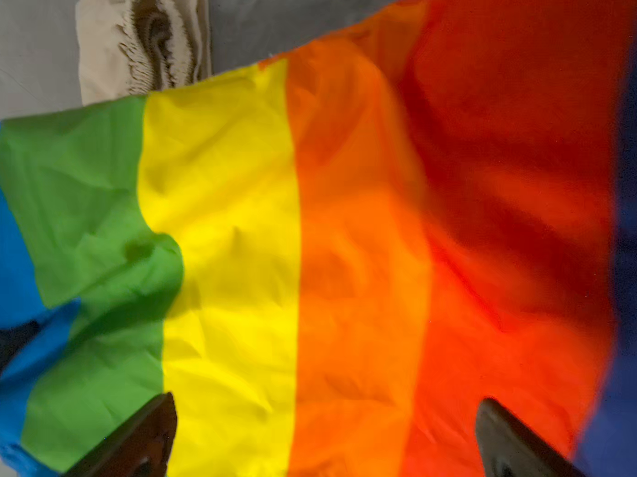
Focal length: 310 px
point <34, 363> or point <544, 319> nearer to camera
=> point <544, 319>
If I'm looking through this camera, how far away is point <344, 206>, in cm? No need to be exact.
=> 15 centimetres
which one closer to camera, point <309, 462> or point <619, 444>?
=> point <619, 444>
